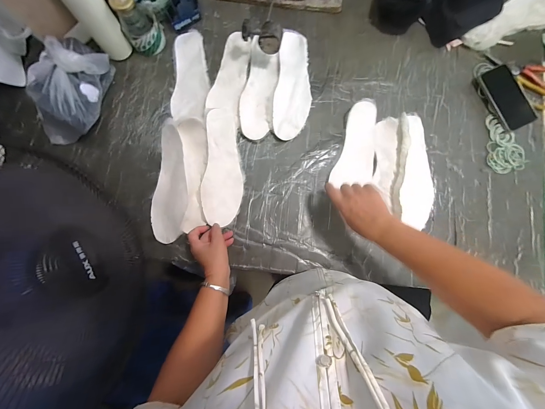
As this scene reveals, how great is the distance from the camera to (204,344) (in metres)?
0.394

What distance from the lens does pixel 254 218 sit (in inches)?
22.25

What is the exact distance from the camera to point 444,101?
0.593 meters

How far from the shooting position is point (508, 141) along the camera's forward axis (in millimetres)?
571

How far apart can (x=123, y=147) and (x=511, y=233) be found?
0.929 metres

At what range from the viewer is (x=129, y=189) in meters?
0.566

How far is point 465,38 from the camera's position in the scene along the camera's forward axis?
0.599m

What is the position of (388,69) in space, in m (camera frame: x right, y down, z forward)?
(0.292, -0.338, 0.608)

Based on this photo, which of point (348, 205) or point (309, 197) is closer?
point (348, 205)

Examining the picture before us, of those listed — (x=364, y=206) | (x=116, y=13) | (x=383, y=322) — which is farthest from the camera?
(x=116, y=13)

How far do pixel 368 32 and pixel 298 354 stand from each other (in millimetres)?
739

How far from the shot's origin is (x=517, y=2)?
58.2cm

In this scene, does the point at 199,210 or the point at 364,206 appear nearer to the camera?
the point at 364,206

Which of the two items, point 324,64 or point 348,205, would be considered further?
point 324,64

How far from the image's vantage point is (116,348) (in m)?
0.612

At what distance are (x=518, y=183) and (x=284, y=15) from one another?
70.1cm

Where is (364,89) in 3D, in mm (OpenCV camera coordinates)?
(230, -288, 604)

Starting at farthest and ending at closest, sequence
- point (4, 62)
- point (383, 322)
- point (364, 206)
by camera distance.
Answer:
1. point (4, 62)
2. point (364, 206)
3. point (383, 322)

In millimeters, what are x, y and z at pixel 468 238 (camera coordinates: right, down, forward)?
(448, 78, 555)

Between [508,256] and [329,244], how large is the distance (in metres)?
0.401

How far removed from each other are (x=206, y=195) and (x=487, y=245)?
64.5cm

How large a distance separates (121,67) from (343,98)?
56.5 cm

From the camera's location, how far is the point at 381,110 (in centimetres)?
59.7
